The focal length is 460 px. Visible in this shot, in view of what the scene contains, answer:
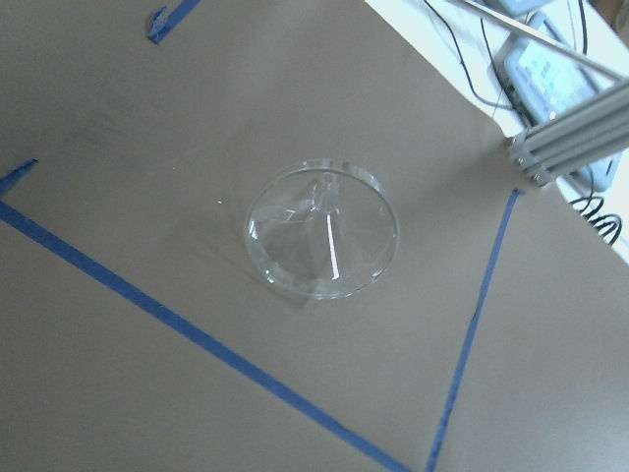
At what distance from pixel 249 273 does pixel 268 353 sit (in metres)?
0.06

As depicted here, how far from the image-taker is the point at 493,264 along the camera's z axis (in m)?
0.50

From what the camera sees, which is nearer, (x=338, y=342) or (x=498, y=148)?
(x=338, y=342)

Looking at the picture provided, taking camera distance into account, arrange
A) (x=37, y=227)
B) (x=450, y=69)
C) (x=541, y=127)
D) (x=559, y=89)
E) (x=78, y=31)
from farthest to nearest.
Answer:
(x=559, y=89) → (x=450, y=69) → (x=541, y=127) → (x=78, y=31) → (x=37, y=227)

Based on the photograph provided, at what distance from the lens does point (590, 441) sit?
1.682 feet

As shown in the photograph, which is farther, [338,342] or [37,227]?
[338,342]

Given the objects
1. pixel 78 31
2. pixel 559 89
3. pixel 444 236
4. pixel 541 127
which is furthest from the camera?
pixel 559 89

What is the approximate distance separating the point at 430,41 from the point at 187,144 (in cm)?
50.2

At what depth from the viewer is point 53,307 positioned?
0.29 m

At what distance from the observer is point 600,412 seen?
53.6cm

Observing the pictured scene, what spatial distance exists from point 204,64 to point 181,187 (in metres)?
0.12

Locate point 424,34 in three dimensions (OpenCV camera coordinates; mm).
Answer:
(168, -314, 703)

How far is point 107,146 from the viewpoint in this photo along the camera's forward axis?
0.33m

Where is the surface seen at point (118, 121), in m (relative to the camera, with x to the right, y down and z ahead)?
(-0.146, -0.087, 0.339)

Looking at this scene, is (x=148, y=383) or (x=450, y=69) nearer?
(x=148, y=383)

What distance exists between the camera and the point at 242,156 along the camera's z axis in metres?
0.38

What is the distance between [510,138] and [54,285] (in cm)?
51.2

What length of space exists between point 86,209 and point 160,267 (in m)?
0.06

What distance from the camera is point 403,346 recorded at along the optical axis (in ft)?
1.36

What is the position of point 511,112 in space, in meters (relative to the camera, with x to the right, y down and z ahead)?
(0.330, -0.212, 0.768)

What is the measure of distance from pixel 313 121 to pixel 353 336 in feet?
0.66

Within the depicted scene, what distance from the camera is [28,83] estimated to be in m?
0.32

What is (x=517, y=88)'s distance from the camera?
756 mm
